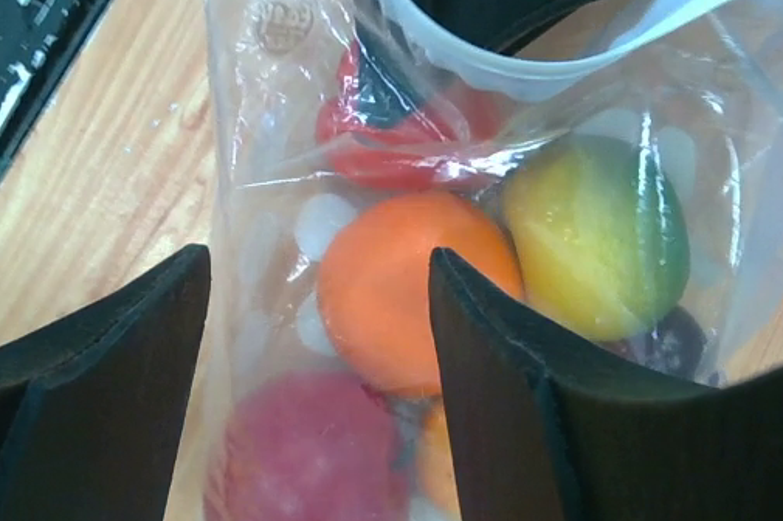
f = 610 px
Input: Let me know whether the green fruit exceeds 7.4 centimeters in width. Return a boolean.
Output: false
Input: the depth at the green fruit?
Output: Looks like 20.4 centimeters.
